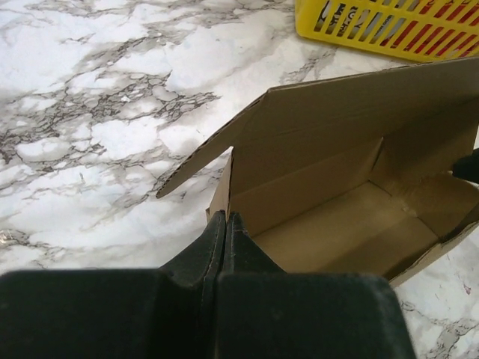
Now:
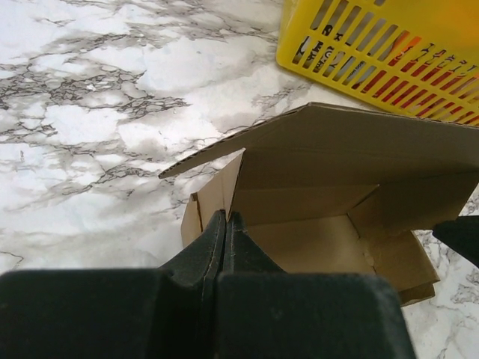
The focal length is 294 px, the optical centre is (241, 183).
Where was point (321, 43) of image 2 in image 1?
[343, 5]
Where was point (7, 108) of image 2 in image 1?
[58, 135]
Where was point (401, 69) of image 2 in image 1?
[434, 16]
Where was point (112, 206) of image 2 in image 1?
[170, 211]
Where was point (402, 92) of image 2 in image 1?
[437, 39]
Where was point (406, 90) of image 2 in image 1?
[441, 37]
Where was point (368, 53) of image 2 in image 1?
[396, 5]
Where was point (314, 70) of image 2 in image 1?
[338, 34]
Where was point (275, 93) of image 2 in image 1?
[300, 67]
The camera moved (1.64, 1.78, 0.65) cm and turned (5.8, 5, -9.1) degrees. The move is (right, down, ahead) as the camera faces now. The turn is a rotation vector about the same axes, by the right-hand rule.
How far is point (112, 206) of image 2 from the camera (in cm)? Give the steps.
In image 1: (170, 211)
Lens distortion: small
With the camera's turn undone = (170, 211) rotated by (-5.8, -5, 9.1) degrees = (135, 228)
Parallax in x = 135 − 112 = 23 px
Pixels from centre = 135 − 241 = -106 px
Depth = (focal length × move right − pixels from centre × move ahead) / parallax = (294 × 1.64 − (-106) × 0.65) / 23 = (482.16 − (-68.9)) / 23 = 551.06 / 23 = 24.0 cm
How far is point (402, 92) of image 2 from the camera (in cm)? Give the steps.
In image 1: (437, 39)
Lens distortion: small
With the camera's turn undone = (437, 39) rotated by (-5.8, -5, 9.1) degrees = (412, 108)
Parallax in y = 108 − 92 = 16 px
Pixels from centre = 108 − 183 = -75 px
Depth = (focal length × move down − pixels from centre × move ahead) / parallax = (294 × 1.78 − (-75) × 0.65) / 16 = (523.32 − (-48.75)) / 16 = 572.07 / 16 = 35.8 cm
